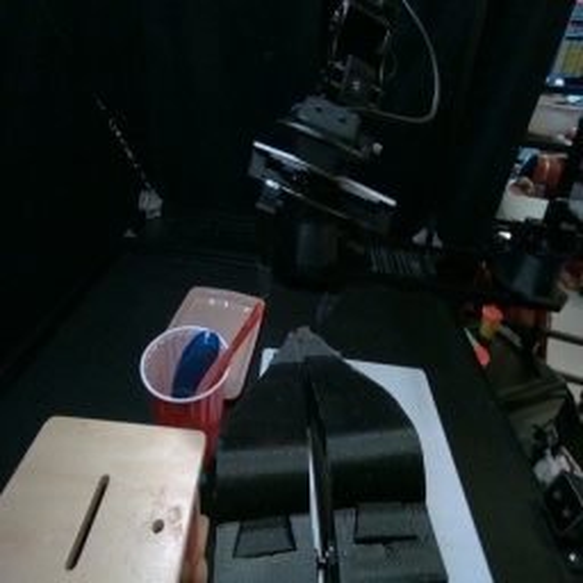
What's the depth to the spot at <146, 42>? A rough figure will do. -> About 78 cm.
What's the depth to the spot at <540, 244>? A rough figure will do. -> About 72 cm.
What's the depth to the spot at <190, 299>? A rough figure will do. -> About 65 cm.
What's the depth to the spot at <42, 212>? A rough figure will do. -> About 57 cm.
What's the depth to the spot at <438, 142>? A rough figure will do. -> About 79 cm.
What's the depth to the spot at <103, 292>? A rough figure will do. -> About 64 cm.
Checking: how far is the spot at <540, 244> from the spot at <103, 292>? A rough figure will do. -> Close to 85 cm.
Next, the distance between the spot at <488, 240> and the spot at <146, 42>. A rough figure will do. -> That's roughly 86 cm.
